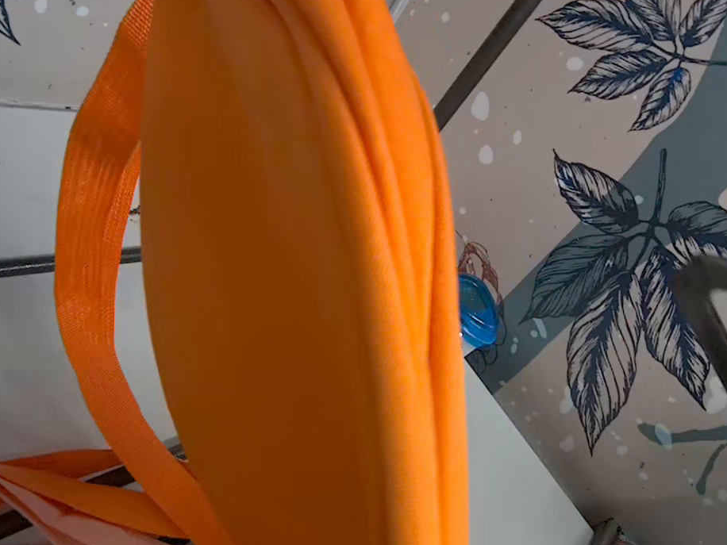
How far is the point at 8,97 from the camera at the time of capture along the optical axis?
610 millimetres

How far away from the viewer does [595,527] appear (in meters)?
0.71

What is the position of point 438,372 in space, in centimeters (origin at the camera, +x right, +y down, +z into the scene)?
(1.1, 1.3, 7.5)

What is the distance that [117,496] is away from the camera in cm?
36.2

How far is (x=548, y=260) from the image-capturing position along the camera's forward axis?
2.261 feet

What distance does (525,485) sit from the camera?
0.64 meters

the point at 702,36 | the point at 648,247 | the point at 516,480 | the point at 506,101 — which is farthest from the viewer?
the point at 506,101

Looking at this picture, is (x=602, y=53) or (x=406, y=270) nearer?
(x=406, y=270)

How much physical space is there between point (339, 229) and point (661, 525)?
0.76m

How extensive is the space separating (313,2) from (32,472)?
0.37 metres

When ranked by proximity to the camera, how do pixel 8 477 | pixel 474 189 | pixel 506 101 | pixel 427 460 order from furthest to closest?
pixel 474 189 → pixel 506 101 → pixel 8 477 → pixel 427 460

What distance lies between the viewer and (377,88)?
0.08 m

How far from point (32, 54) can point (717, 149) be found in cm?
72.7

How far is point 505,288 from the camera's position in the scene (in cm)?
74.2

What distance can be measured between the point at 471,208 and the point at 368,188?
0.71m

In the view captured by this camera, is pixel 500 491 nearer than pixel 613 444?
Yes

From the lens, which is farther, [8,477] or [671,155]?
[671,155]

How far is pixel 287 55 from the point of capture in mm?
81

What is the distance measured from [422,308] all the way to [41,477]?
363 millimetres

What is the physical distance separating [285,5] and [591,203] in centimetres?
63.1

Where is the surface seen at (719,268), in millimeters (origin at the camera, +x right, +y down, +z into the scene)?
(121, -1, 170)

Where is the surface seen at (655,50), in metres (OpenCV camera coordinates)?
(0.324, -0.230, 0.563)

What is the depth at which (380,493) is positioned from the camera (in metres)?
0.07
